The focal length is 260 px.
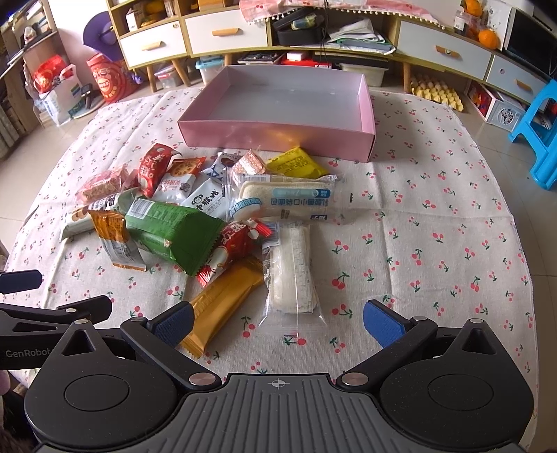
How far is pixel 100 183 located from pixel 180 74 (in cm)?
113.1

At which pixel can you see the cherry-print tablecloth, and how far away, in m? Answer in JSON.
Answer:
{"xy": [434, 223], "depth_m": 0.252}

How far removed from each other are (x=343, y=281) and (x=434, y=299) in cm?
9.2

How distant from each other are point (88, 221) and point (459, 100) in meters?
1.48

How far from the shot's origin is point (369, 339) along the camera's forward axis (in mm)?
197

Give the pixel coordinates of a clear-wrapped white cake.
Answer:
(292, 272)

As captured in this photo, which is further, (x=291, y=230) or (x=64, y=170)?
(x=64, y=170)

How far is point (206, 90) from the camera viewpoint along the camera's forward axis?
1.135 feet

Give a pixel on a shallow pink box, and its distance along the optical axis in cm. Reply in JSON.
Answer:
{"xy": [278, 134], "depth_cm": 29.3}

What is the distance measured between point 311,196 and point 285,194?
24 mm

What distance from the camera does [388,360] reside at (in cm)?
6.3

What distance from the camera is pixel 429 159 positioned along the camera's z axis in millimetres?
306

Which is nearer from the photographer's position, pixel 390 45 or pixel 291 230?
pixel 291 230

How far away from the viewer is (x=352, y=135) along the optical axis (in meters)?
0.27

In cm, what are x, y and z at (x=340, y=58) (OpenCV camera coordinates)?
(26.2, -77.7, 89.2)

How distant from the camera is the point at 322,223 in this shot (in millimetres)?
259

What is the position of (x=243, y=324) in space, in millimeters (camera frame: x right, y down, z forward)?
(-31, 71, 210)

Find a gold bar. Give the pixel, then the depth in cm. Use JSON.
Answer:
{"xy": [222, 299], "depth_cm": 21.2}

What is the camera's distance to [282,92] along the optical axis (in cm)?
39.9

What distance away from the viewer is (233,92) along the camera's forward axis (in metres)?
0.41
